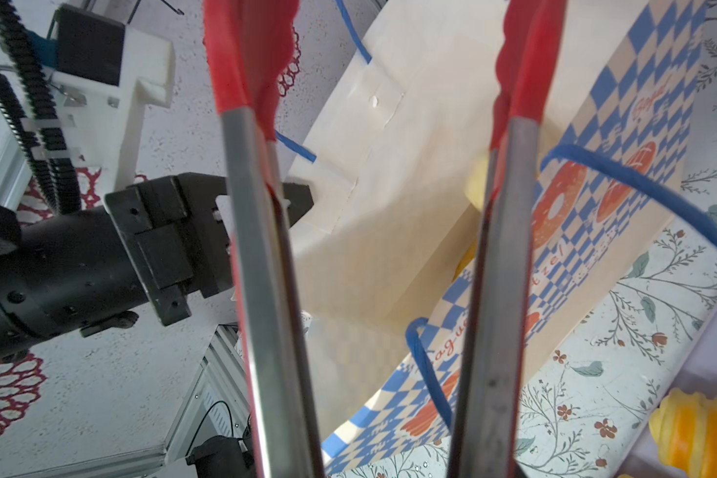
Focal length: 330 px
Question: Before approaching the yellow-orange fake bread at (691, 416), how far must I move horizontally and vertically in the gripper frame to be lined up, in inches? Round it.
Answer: 9 in right, then 6 in down

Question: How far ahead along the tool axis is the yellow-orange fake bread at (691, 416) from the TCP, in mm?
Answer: Around 106 mm

